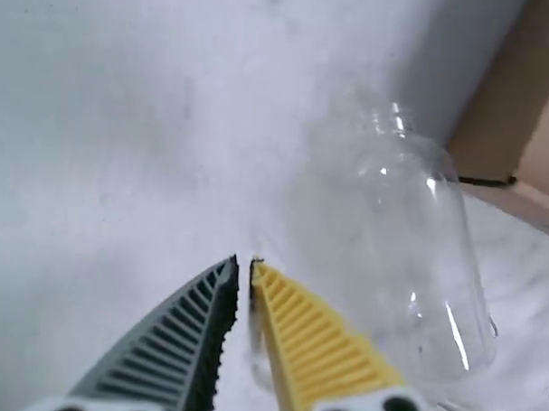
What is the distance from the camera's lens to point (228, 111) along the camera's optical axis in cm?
17.1

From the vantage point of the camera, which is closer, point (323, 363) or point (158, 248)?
point (323, 363)

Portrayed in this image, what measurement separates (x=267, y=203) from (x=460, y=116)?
0.092 m

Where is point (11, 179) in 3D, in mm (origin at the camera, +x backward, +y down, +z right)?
(-168, -11, -108)

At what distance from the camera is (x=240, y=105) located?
17.1 cm

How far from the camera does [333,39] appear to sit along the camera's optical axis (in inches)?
6.69

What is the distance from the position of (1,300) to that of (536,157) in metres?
0.214

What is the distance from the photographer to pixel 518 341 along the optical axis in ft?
0.650

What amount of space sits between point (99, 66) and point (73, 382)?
0.451 ft

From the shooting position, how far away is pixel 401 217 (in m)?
0.182

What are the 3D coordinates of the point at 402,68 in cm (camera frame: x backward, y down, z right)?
(-17.4, -5.8, 5.4)

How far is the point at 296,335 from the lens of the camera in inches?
4.00

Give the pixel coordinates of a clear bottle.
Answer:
(406, 261)

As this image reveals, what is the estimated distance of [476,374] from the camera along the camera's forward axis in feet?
0.648

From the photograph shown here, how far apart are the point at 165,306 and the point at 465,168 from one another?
0.125m

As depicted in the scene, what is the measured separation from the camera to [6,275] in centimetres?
17.3

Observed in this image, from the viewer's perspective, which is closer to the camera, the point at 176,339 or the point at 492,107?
the point at 176,339

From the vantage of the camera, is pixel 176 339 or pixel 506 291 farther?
pixel 506 291
